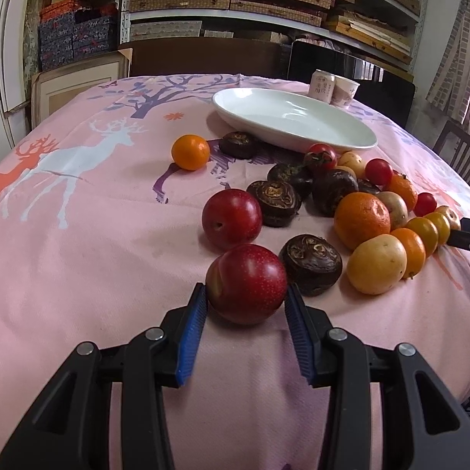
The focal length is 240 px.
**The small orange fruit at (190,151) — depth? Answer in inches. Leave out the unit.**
8.1

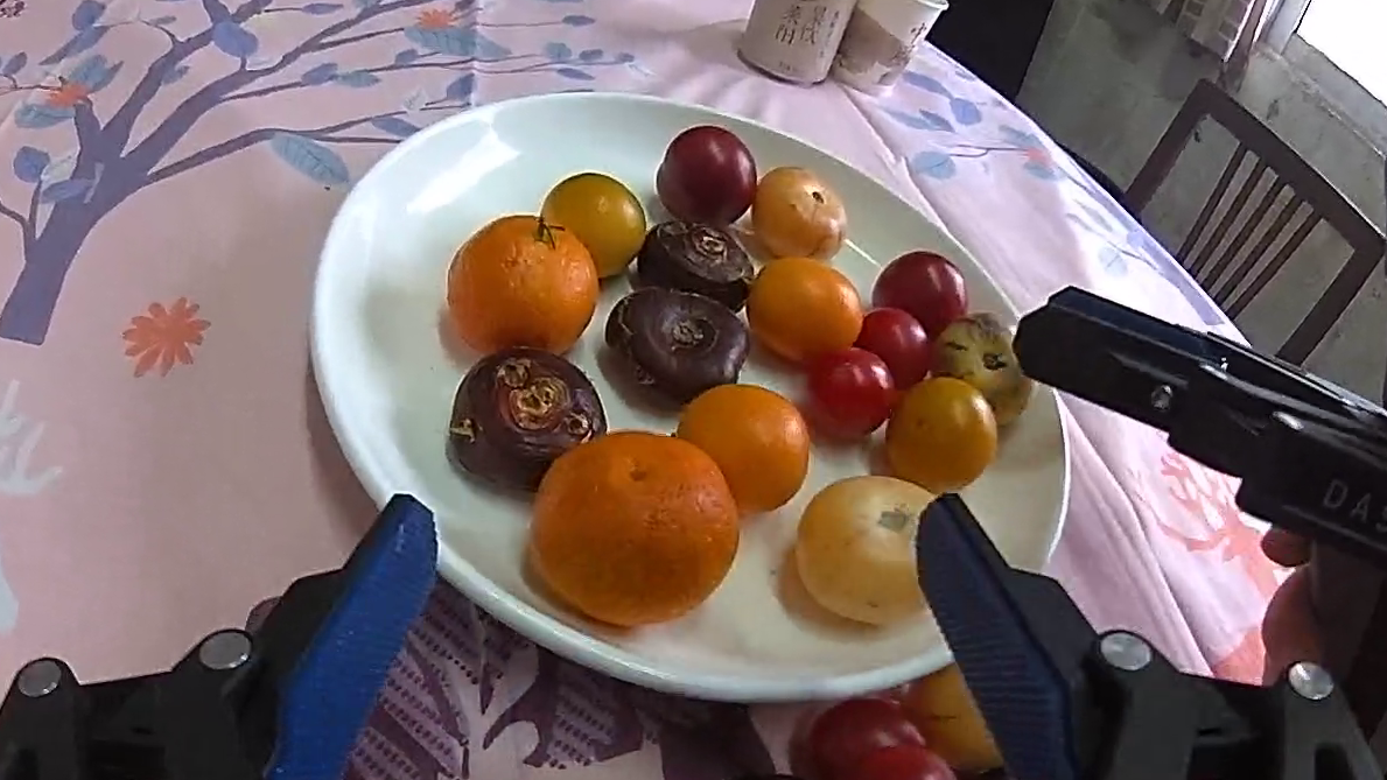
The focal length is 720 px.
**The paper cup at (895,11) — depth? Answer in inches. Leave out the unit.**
17.6

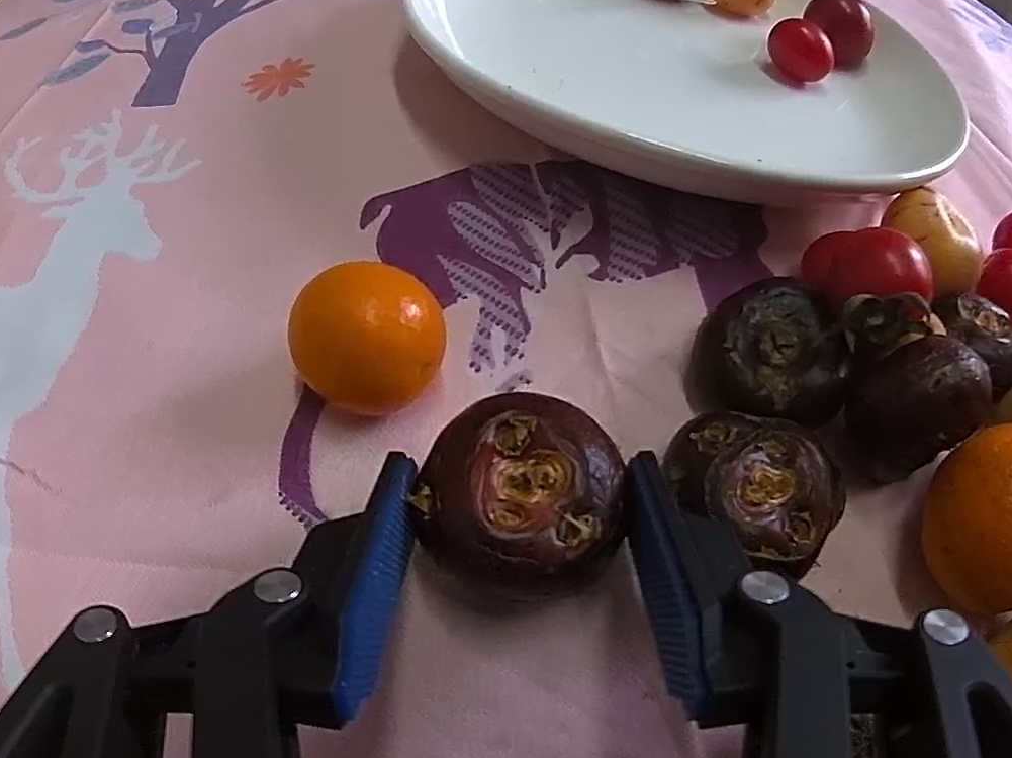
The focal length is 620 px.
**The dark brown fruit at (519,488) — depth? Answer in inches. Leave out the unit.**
4.3

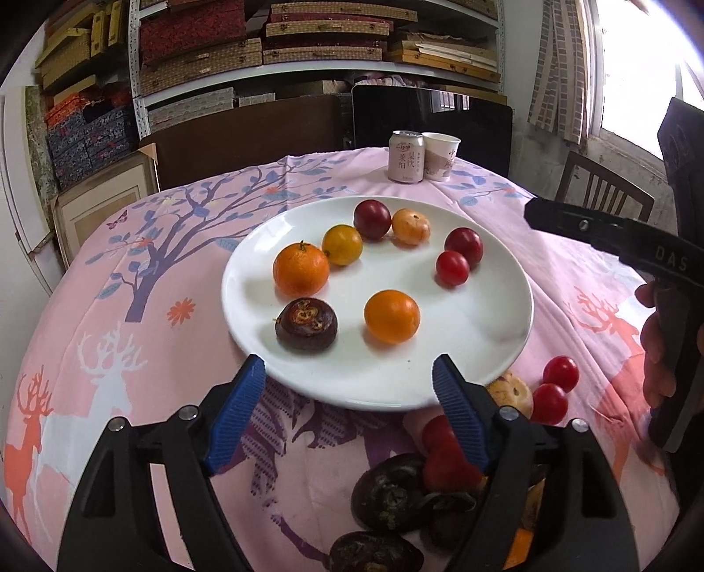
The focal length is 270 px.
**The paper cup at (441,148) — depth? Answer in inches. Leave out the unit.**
16.2

